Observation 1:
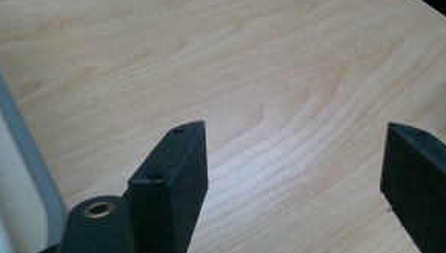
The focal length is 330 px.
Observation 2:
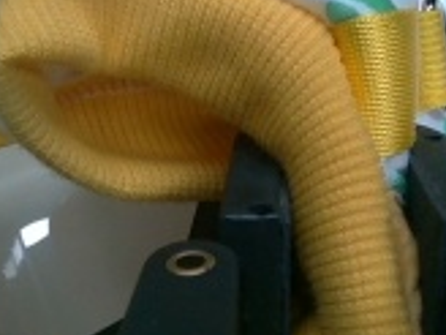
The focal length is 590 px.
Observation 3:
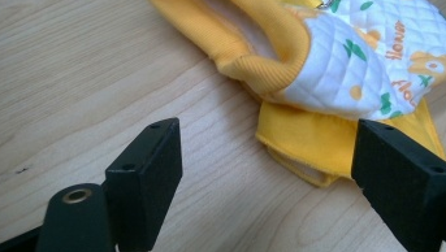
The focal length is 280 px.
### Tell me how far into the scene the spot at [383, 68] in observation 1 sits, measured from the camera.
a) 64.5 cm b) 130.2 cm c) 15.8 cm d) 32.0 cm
d

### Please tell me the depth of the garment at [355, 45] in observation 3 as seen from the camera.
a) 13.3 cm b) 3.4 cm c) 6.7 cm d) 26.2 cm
a

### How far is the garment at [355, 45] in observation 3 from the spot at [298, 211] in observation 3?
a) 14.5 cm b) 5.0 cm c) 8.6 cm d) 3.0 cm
c

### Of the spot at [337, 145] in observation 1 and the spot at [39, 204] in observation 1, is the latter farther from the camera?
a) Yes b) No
b

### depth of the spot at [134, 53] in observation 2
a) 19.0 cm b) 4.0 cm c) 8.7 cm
c

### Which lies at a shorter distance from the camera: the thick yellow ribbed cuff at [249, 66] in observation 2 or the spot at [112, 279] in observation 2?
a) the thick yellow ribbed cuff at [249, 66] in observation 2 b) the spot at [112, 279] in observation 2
a

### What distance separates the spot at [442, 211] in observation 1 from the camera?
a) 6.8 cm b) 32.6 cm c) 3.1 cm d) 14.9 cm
a

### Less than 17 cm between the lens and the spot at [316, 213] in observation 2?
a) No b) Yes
b

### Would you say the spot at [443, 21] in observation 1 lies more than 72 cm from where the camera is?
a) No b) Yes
a

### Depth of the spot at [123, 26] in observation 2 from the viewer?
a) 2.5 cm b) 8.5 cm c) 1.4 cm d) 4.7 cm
b

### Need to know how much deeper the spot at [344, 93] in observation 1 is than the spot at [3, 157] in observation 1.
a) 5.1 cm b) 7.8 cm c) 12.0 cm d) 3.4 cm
b

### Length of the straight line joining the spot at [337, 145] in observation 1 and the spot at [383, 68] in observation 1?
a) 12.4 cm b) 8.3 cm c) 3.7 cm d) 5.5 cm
a

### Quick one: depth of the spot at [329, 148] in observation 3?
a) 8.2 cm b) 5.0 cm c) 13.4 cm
c

